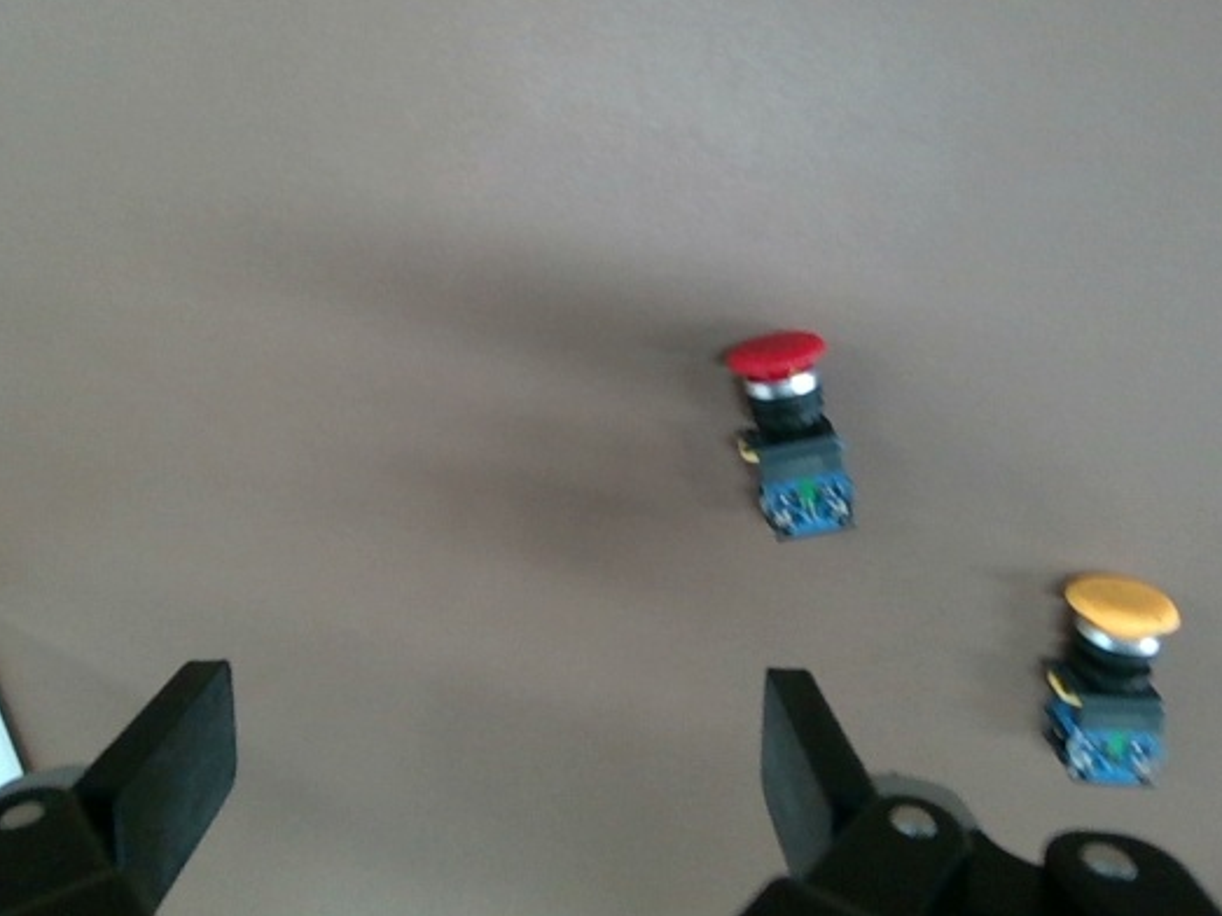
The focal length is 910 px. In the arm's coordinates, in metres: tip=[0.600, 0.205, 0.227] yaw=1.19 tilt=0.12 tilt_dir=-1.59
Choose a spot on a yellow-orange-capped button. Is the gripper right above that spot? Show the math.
Yellow-orange-capped button: pixel (1111, 676)
Spot straight below the gripper: (598, 416)
Gap right in the picture ≈ 0.209 m
Gap up in the picture ≈ -0.100 m
Picture right, in the arm's axes = (cos(yaw), sin(yaw)) = (cos(1.19), sin(1.19)) = (0.372, 0.928)
Picture up, in the arm's axes = (-sin(yaw), cos(yaw)) = (-0.928, 0.372)
Move = gap right · picture right + gap up · picture up = 0.209 · (0.372, 0.928) + (-0.100) · (-0.928, 0.372) = (0.171, 0.157) m
Target = tip + move = (0.600, 0.205) + (0.171, 0.157) = (0.771, 0.362) m
Length of the move = √(0.171² + 0.157²) = 0.232 m
Lined up (within 0.02 m)? 0.232 ≥ 0.02, so no
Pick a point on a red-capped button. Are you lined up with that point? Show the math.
Red-capped button: pixel (790, 417)
Spot straight below the gripper: (598, 416)
Gap right in the picture ≈ 0.077 m
Gap up in the picture ≈ 0.007 m
Picture right, in the arm's axes = (cos(yaw), sin(yaw)) = (cos(1.19), sin(1.19)) = (0.372, 0.928)
Picture up, in the arm's axes = (-sin(yaw), cos(yaw)) = (-0.928, 0.372)
Move = gap right · picture right + gap up · picture up = 0.077 · (0.372, 0.928) + 0.007 · (-0.928, 0.372) = (0.022, 0.074) m
Target = tip + move = (0.600, 0.205) + (0.022, 0.074) = (0.622, 0.279) m
Length of the move = √(0.022² + 0.074²) = 0.077 m
Lined up (within 0.02 m)? 0.077 ≥ 0.02, so no
